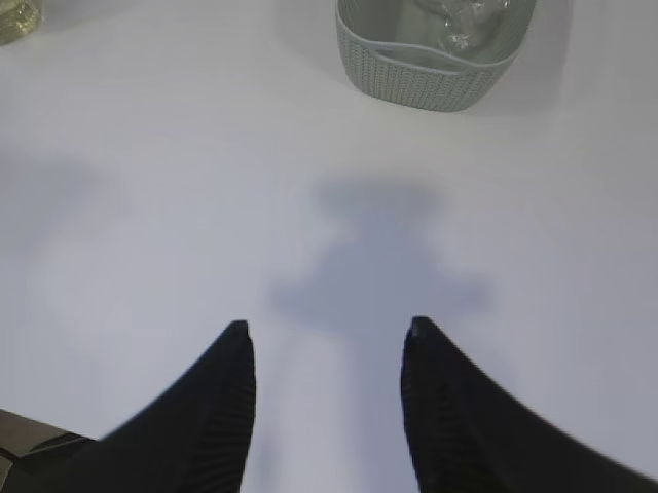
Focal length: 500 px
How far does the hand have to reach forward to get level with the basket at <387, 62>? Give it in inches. 12.0 inches.
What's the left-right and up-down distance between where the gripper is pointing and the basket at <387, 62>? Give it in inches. 2.1 inches right, then 1.1 inches up.
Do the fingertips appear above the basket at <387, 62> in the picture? No.
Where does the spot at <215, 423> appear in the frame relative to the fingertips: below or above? Below.
